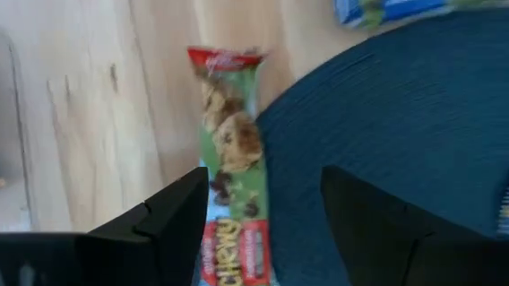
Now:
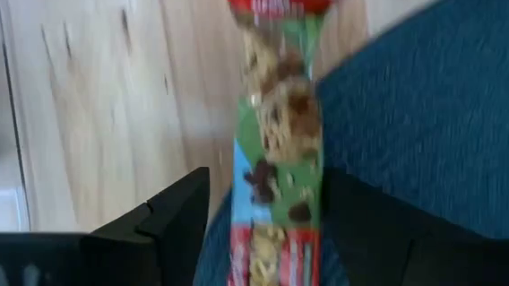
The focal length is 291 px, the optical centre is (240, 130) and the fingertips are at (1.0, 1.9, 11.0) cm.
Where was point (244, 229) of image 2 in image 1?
[211, 226]
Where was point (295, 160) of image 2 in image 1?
[244, 170]
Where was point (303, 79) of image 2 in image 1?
[244, 112]
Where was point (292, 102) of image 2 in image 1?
[239, 129]
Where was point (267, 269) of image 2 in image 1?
[229, 254]
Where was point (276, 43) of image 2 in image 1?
[224, 88]
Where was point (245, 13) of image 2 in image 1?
[202, 68]
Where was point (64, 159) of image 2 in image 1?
[63, 181]
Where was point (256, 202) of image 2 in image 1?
[218, 204]
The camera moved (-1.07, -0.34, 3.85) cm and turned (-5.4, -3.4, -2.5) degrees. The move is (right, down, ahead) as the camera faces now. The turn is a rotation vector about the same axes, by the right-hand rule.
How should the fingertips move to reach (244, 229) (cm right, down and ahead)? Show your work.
Match in image 1: (211, 226)
Lens distortion: small
With the camera's turn undone = (211, 226) rotated by (5.4, 3.4, 2.5) degrees = (225, 195)
Shift in y = 195 - 229 = -34 px
Pixels from centre = 195 - 130 = 65 px
Depth = (focal length * move down - pixels from centre * move ahead) / shift = (291 * (-0.34) - 65 * 3.85) / (-34) = (-98.94 - 250.25) / (-34) = -349.19 / (-34) = 10.3 cm
Right of the camera = (x - centre x) * depth / focal length = (244 - 240) * 10.3 / 291 = 0.1 cm
Down from the camera = (y - centre y) * depth / focal length = (229 - 130) * 10.3 / 291 = 3.5 cm
Offset = (right, down, depth) - fingertips = (0.1, 3.5, 10.3) - (1.0, 1.9, 11.0) = (-0.9, 1.6, -0.7) cm
Between the fingers? maybe
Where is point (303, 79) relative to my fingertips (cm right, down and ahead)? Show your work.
Match in image 1: (244, 112)
Lens distortion: small
With the camera's turn undone = (244, 112) rotated by (5.4, 3.4, 2.5) degrees = (263, 85)
Shift in x = 263 - 303 = -40 px
Pixels from centre = 263 - 240 = 23 px
Depth = (focal length * move right - pixels from centre * move ahead) / shift = (291 * (-1.07) - 23 * 3.85) / (-40) = (-311.37 - 88.55) / (-40) = -399.92 / (-40) = 10.0 cm
Right of the camera = (x - centre x) * depth / focal length = (303 - 240) * 10.0 / 291 = 2.2 cm
Down from the camera = (y - centre y) * depth / focal length = (79 - 130) * 10.0 / 291 = -1.8 cm
Offset = (right, down, depth) - fingertips = (2.2, -1.8, 10.0) - (1.0, 1.9, 11.0) = (1.2, -3.7, -1.0) cm
Between the fingers? no
